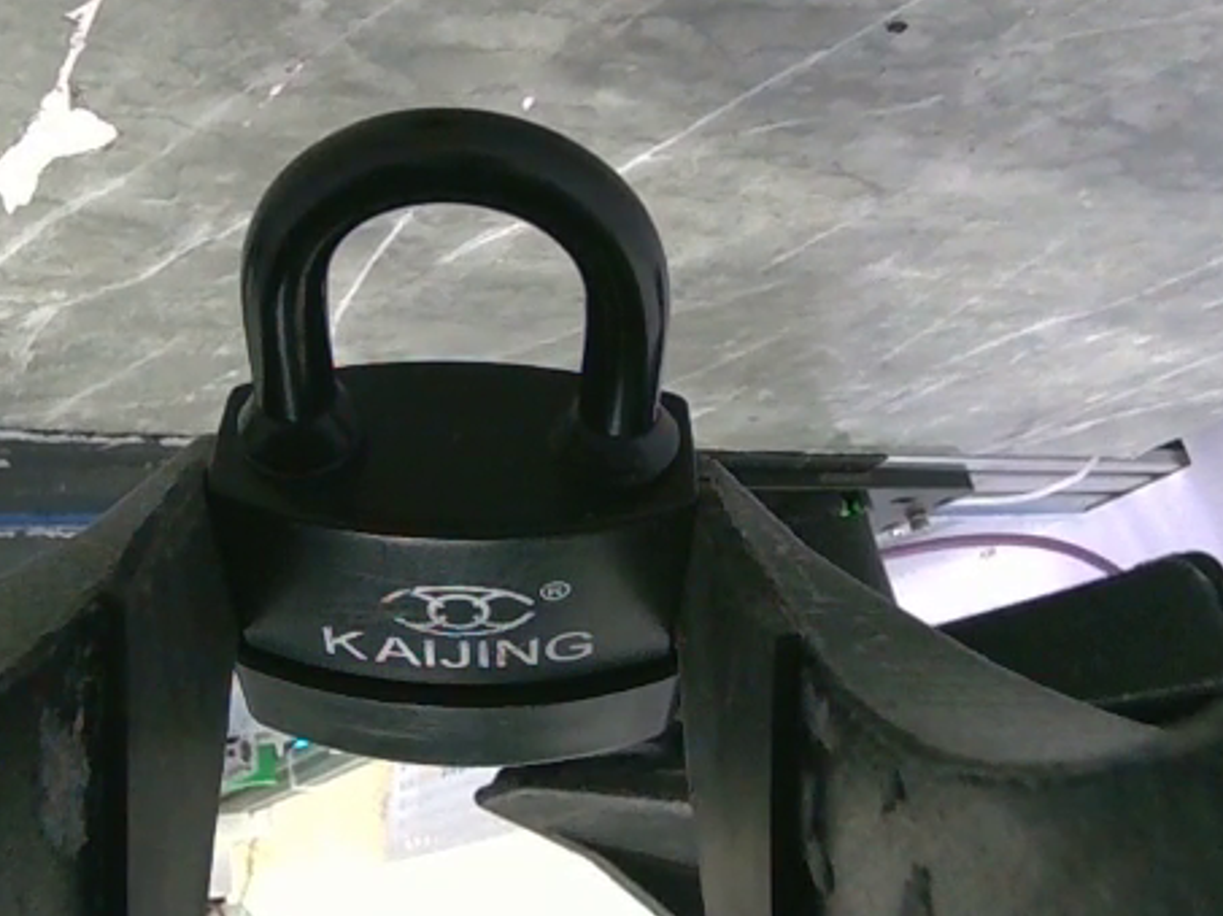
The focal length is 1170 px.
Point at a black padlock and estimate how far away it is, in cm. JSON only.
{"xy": [449, 501], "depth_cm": 12.7}
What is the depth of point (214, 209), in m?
0.241
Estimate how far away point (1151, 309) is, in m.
0.425
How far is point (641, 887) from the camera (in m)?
0.203
